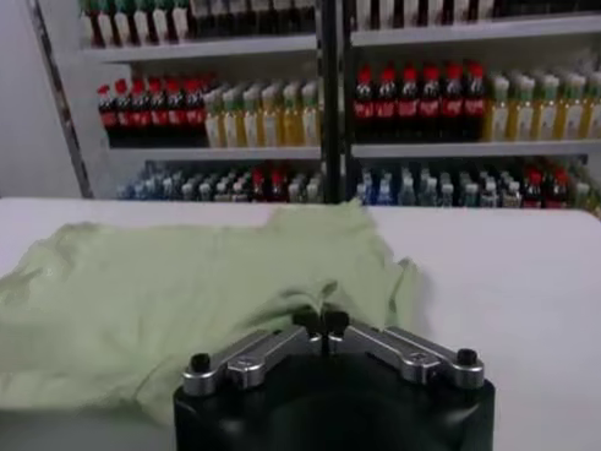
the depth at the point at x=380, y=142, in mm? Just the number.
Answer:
1387
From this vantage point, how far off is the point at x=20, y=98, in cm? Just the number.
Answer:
233.4
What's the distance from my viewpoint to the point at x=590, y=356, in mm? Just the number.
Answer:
374
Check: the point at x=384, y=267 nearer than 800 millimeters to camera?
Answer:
Yes.
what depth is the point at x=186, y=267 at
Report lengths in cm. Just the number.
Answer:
56.9
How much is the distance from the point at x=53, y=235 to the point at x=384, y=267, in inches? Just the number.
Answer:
21.4
